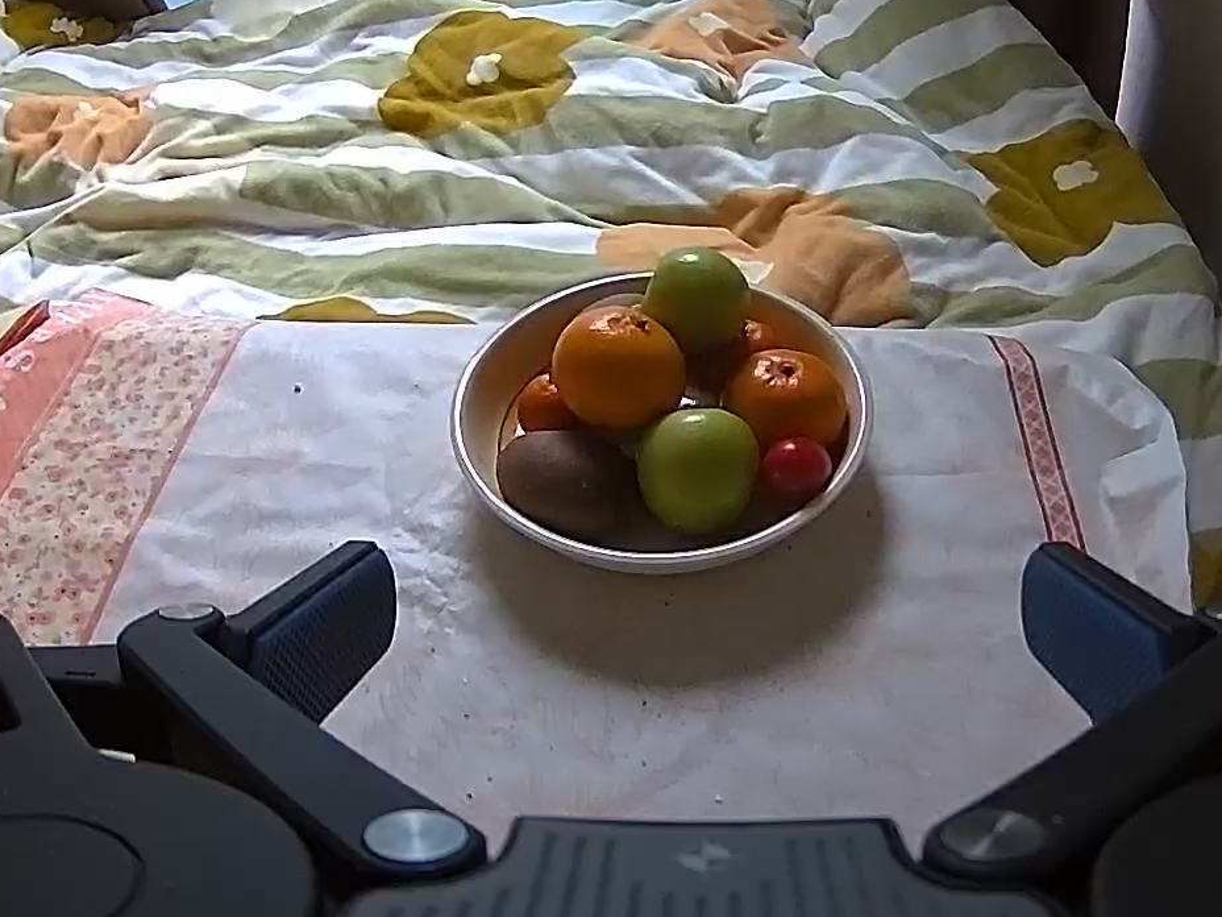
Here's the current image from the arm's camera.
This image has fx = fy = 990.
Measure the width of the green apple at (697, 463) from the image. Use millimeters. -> around 50 mm
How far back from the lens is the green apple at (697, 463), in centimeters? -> around 40.8 cm
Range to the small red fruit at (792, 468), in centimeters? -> around 41.4 cm
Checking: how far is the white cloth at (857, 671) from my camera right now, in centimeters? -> around 38.3 cm
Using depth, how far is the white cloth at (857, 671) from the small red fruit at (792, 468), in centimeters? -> around 9.1 cm
